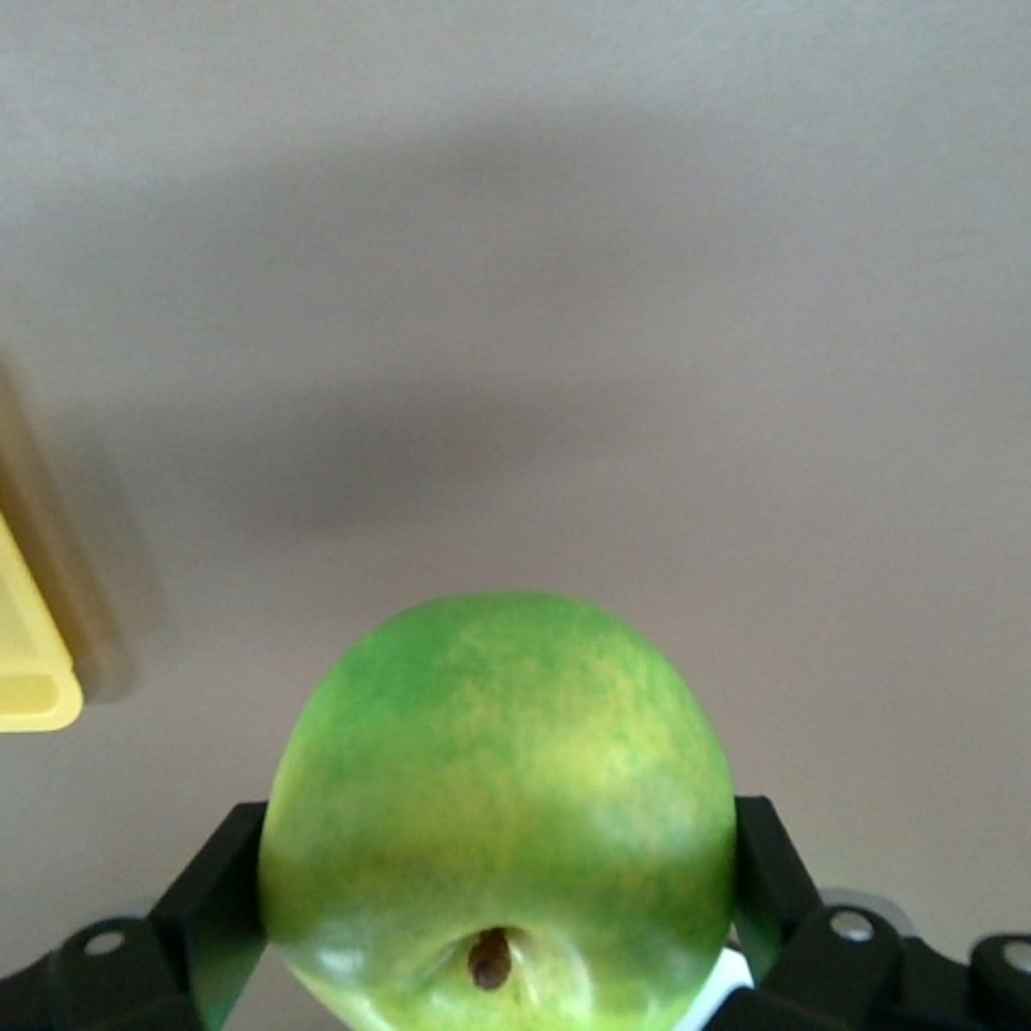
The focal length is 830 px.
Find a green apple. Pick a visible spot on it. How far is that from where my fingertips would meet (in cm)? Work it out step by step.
Where the fingertips would meet: at (504, 821), depth: about 16.4 cm
Green apple: at (499, 849), depth: about 11.2 cm
Ahead = object depth - fingertip depth = 11.2 - 16.4 = -5.2 cm
Right of the fingertips: about 0.3 cm
Down from the fingertips: about -1.5 cm
Total distance = sqrt(ahead^2 + right^2 + down^2) = sqrt((-5.2)^2 + 0.3^2 + (-1.5)^2) = 5.4 cm
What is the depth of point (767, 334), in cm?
40.1
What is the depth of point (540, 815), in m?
0.114
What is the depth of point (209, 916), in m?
0.119
